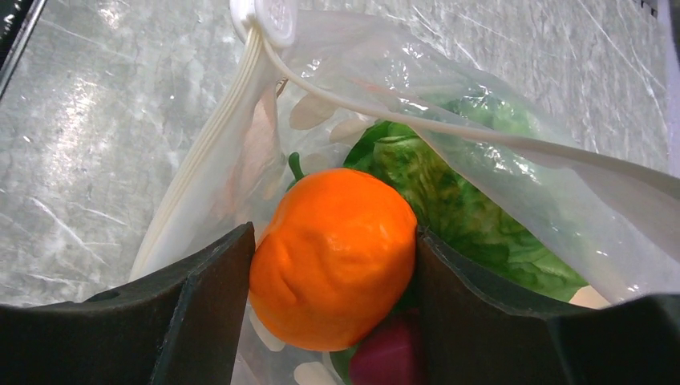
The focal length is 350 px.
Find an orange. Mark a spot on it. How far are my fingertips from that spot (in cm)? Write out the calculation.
Where the fingertips would meet: pixel (332, 234), depth ≈ 14.9 cm
Orange: pixel (333, 258), depth ≈ 11.9 cm
Ahead = object depth − fingertip depth = 11.9 − 14.9 = -3.0 cm
Right of the fingertips ≈ 0.2 cm
Down from the fingertips ≈ 0.4 cm
Distance = √(ahead² + right² + down²) = √((-3.0)² + 0.2² + 0.4²) = 3.0 cm
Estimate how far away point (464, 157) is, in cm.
14.1
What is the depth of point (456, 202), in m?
0.156
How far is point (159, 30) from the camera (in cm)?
23.5
